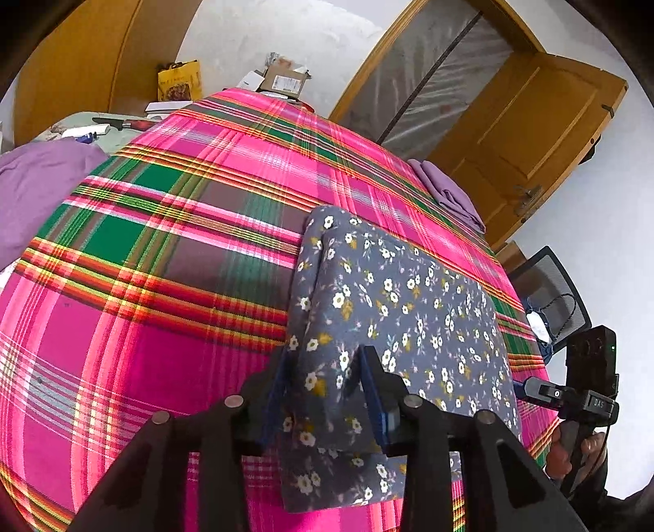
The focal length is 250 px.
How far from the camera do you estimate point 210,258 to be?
0.151m

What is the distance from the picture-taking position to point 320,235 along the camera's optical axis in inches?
7.15

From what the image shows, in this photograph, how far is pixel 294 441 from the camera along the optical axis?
9.6 cm

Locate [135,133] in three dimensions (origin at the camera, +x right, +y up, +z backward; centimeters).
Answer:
(-41.9, 34.0, -35.6)

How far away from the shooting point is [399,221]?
1.079ft

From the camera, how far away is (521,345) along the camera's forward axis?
0.338m

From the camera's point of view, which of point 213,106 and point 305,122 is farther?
point 305,122

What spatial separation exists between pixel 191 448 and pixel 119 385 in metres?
0.060

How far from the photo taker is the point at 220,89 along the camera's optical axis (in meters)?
0.938

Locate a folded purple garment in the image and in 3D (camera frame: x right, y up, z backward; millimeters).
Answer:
[449, 192], at (308, 234, -531)

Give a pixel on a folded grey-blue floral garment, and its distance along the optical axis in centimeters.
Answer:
(392,318), 15.3 centimeters

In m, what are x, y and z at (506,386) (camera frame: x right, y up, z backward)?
(0.158, -0.087, -0.163)

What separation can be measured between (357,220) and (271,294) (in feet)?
0.303

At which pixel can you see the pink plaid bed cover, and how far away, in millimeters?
(164, 245), 138 millimeters

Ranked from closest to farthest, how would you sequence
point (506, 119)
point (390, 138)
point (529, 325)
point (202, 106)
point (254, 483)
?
point (254, 483)
point (202, 106)
point (529, 325)
point (506, 119)
point (390, 138)

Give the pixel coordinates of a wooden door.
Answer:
(531, 134)

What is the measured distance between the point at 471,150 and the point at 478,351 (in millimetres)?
1560

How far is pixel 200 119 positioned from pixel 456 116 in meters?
1.884

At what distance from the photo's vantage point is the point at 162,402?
9.1 centimetres

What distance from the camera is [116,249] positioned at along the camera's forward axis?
11.7 cm

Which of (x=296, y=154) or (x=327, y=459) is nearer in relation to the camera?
(x=327, y=459)
